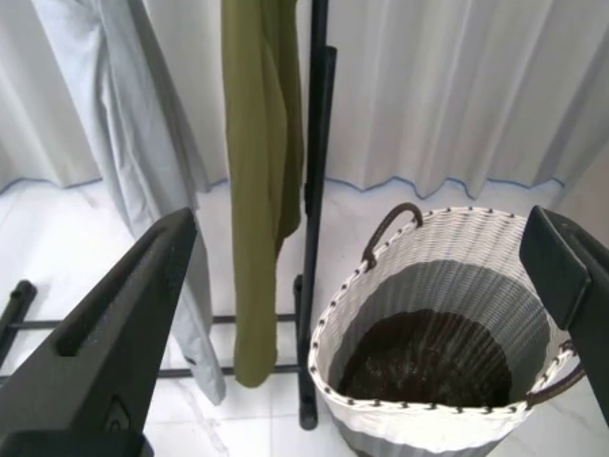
Q1. Estimate the true distance between pixel (x=469, y=156) and pixel (x=63, y=236).
A) 134.3 cm
B) 245.2 cm
C) 447.9 cm
D) 73.5 cm
A1. A

Q2. For this photo, is pixel (x=573, y=403) or pixel (x=469, y=156) closer to the camera?
A) pixel (x=573, y=403)
B) pixel (x=469, y=156)
A2. A

Q3. I'm wondering how far pixel (x=582, y=440) is from pixel (x=598, y=137).
A) 62.8 cm
B) 93.8 cm
C) 42.0 cm
A3. B

Q4. How far is pixel (x=305, y=364) away from pixel (x=573, y=403)?
A) 107.5 cm
B) 23.8 cm
C) 39.4 cm
D) 65.1 cm
A4. D

